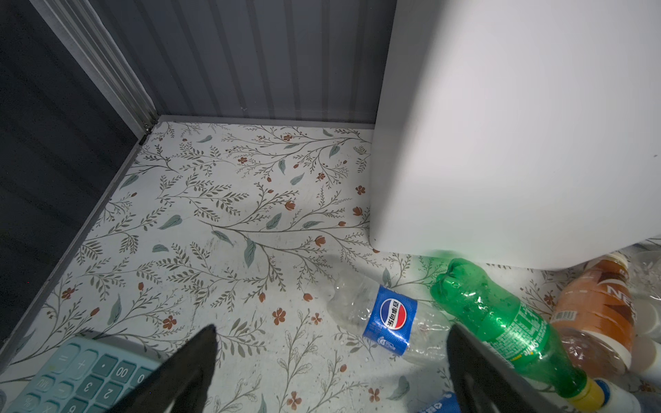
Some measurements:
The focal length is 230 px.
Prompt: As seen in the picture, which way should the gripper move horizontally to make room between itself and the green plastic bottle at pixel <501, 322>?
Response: left

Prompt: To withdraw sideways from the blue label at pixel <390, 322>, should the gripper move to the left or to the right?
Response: left

